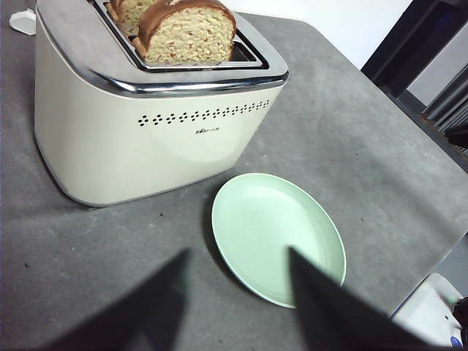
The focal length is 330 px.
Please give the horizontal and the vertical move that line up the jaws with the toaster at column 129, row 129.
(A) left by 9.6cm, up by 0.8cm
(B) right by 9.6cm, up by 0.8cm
(A)
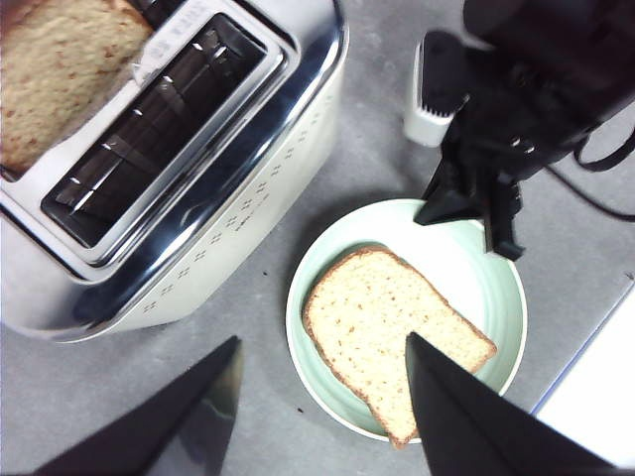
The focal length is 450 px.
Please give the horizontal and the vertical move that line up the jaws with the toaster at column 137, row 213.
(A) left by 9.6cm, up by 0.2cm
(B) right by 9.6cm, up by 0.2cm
(A)
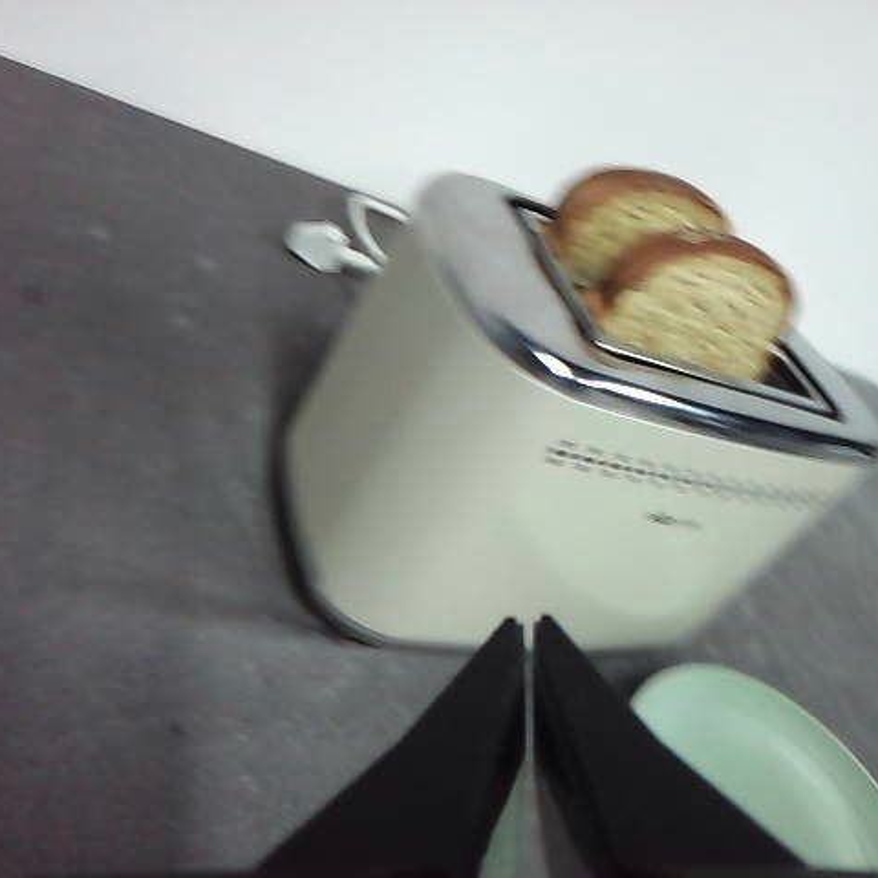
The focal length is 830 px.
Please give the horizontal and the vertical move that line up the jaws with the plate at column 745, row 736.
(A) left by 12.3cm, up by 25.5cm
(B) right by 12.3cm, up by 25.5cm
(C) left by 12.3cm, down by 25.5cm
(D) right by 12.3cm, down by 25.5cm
(D)
